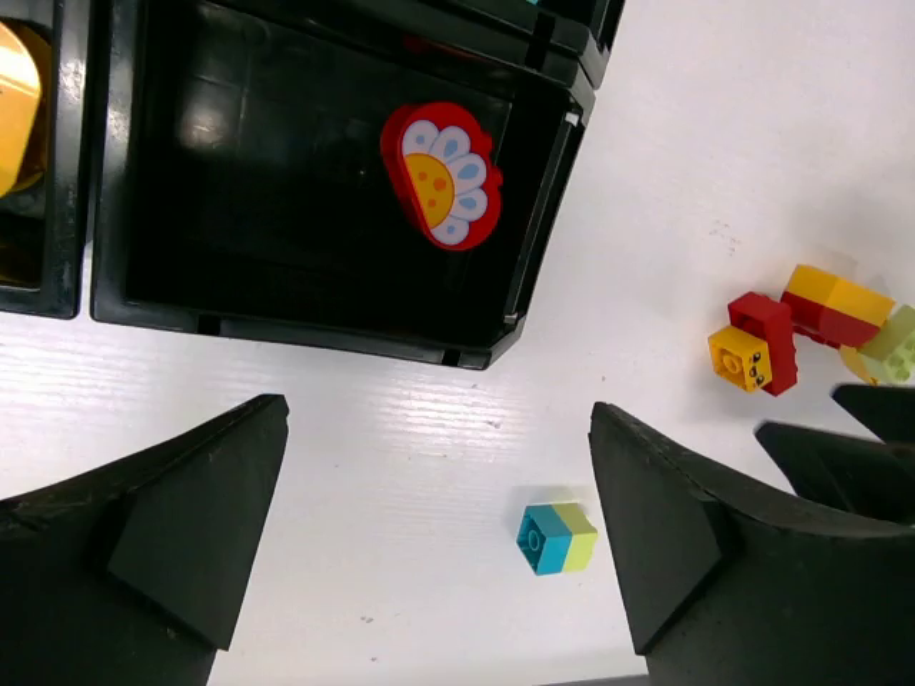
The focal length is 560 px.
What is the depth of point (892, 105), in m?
0.345
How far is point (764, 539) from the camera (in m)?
0.064
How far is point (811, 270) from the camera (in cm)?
36.3
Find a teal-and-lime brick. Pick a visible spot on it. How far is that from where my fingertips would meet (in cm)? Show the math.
Where the fingertips would meet: pixel (434, 411), depth ~ 14.9 cm
Teal-and-lime brick: pixel (558, 536), depth ~ 35.7 cm
Ahead = object depth - fingertip depth = 35.7 - 14.9 = 20.8 cm
Right of the fingertips ~ 7.0 cm
Down from the fingertips ~ 10.3 cm
Distance = sqrt(ahead**2 + right**2 + down**2) = sqrt(20.8**2 + 7.0**2 + 10.3**2) = 24.2 cm
